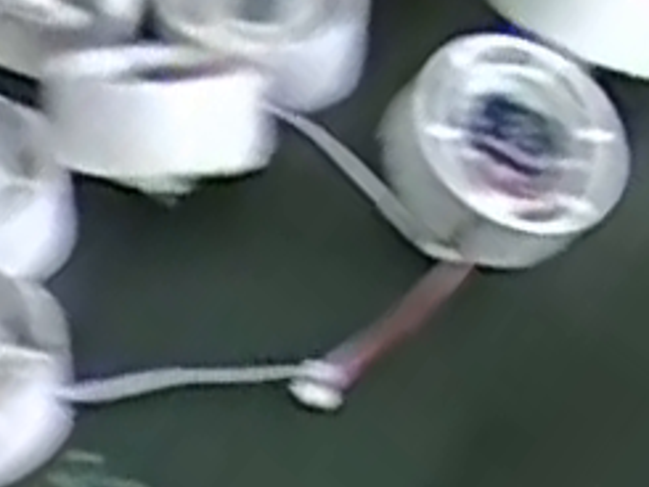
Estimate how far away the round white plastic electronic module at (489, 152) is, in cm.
43.6
